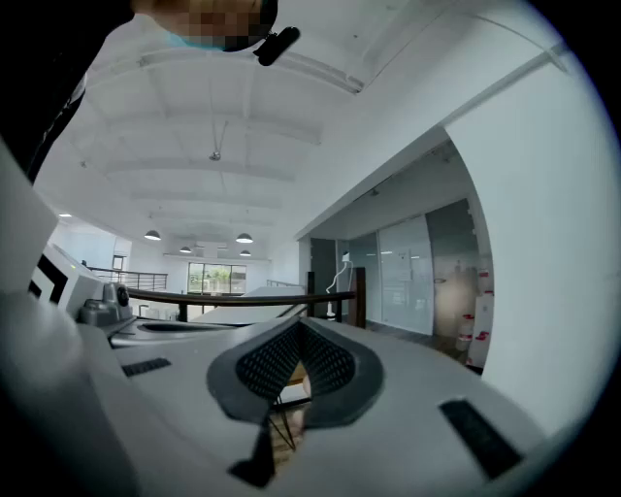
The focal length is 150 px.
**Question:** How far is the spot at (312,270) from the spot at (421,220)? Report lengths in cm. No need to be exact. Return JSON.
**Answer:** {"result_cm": 293}

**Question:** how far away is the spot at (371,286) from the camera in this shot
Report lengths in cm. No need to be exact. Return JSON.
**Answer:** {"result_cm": 366}

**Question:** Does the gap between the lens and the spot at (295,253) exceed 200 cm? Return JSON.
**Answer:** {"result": true}

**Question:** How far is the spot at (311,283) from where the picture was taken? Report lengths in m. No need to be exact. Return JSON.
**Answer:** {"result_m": 2.74}

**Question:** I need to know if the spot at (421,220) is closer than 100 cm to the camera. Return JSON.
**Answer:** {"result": false}

